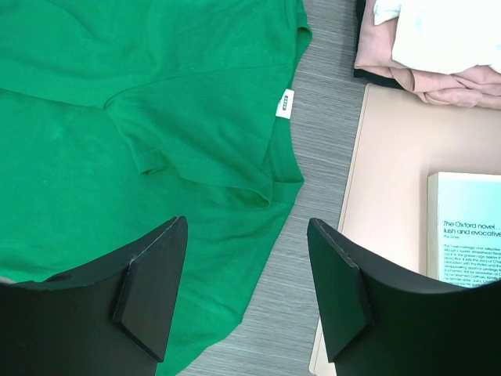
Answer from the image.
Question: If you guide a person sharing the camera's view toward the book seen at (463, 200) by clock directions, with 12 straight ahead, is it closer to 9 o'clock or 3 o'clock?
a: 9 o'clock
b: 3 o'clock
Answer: b: 3 o'clock

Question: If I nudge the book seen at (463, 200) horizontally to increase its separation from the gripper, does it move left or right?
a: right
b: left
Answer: a: right

